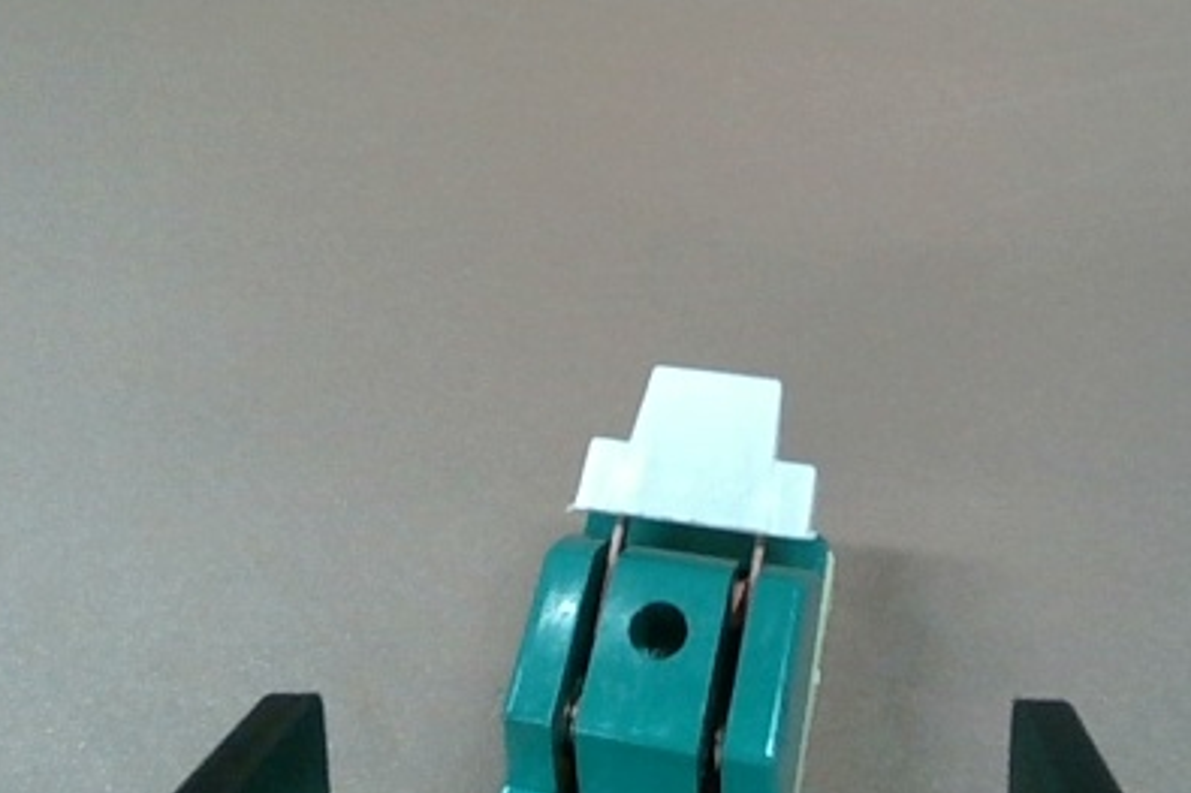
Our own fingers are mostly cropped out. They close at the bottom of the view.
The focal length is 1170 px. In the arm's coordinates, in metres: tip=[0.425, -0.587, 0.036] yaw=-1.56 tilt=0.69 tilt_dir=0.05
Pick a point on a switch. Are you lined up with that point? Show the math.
Switch: at (658, 749)
Going straight down, the gripper lands at: (668, 765)
Gap right in the picture ≈ -0.001 m
Gap up in the picture ≈ 0.002 m
Picture right, in the arm's axes = (cos(yaw), sin(yaw)) = (cos(-1.56), sin(-1.56)) = (0.011, -1.000)
Picture up, in the arm's axes = (-sin(yaw), cos(yaw)) = (1.000, 0.011)
Move = gap right × picture right + gap up × picture up = -0.001 × (0.011, -1.000) + 0.002 × (1.000, 0.011) = (0.002, 0.001) m
Goal = tip + move = (0.425, -0.587) + (0.002, 0.001) = (0.427, -0.586) m
Length of the move = √(0.002² + 0.001²) = 0.002 m
Lined up (within 0.02 m)? 0.002 < 0.02, so yes
